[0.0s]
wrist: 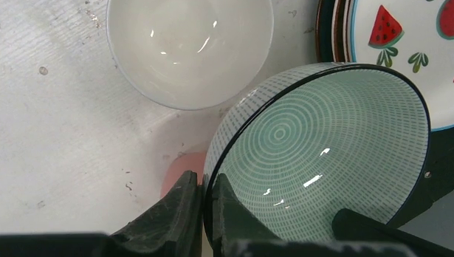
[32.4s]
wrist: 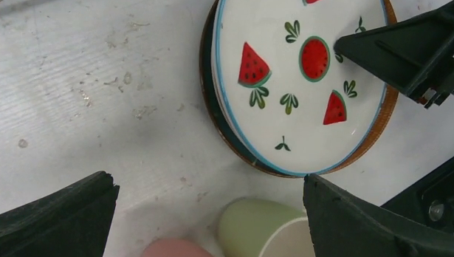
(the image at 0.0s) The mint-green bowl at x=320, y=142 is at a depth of 18.2 centimeters.
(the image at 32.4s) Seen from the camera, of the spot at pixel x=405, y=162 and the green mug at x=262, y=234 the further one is the spot at pixel x=405, y=162.
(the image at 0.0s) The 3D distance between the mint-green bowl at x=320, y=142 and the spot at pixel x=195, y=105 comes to 13.0 centimeters.
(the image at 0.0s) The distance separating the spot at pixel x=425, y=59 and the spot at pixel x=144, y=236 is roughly 31.0 centimeters.
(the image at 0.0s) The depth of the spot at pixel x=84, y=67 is 27.3 centimeters.
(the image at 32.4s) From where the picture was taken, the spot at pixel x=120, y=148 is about 28.2 centimeters away.
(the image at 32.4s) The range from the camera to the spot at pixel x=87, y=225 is 11.5 centimeters.
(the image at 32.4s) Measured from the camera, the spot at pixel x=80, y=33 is 26.5 centimeters away.
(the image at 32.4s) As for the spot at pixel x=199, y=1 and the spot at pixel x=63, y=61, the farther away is the spot at pixel x=199, y=1.
